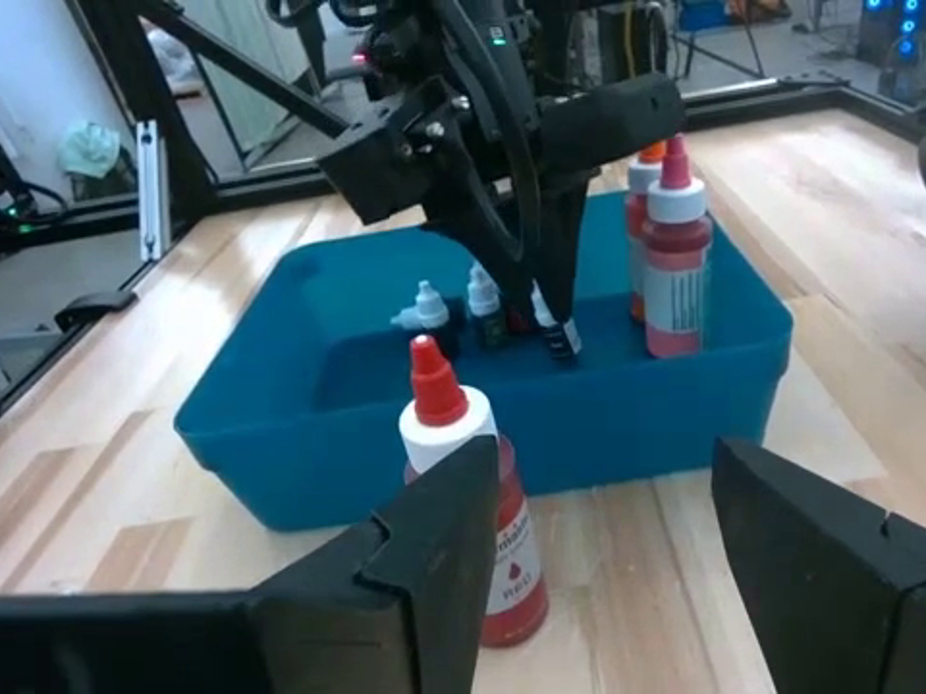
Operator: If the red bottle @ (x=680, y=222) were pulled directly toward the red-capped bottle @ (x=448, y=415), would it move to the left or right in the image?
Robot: Left.
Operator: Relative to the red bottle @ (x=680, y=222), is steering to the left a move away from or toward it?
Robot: Away from.
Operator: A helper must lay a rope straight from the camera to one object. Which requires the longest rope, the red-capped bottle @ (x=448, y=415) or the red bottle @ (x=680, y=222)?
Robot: The red bottle.
